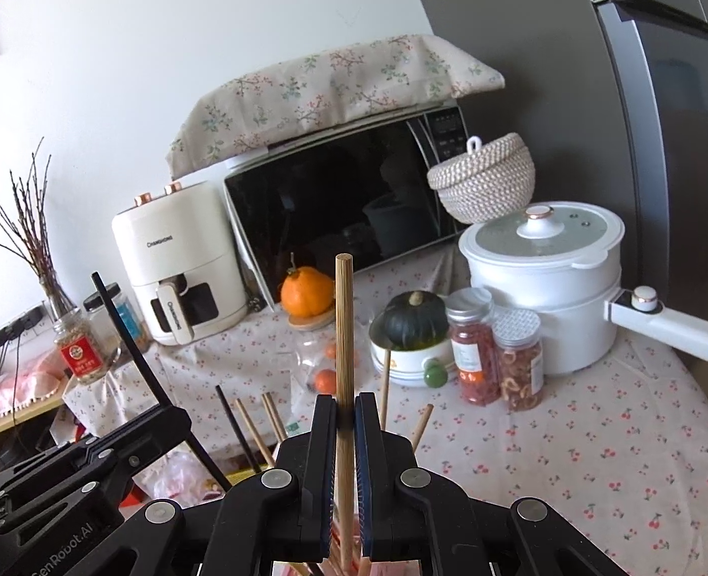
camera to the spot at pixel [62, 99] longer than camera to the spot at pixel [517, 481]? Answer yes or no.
Yes.
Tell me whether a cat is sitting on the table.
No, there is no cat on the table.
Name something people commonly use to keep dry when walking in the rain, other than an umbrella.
A raincoat
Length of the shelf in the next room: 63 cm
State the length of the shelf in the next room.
63 cm
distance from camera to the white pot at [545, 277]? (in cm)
37.7cm.
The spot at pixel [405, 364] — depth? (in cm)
49.7cm.
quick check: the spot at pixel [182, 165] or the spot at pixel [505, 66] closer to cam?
The spot at pixel [182, 165].
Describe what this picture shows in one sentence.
A black robotic gripper holds a wooden stick upright in front of a cloth-covered table with a microwave, an air fryer, a white electric pot, jars and squashes.
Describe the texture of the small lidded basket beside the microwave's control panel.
Woven, rope-like texture
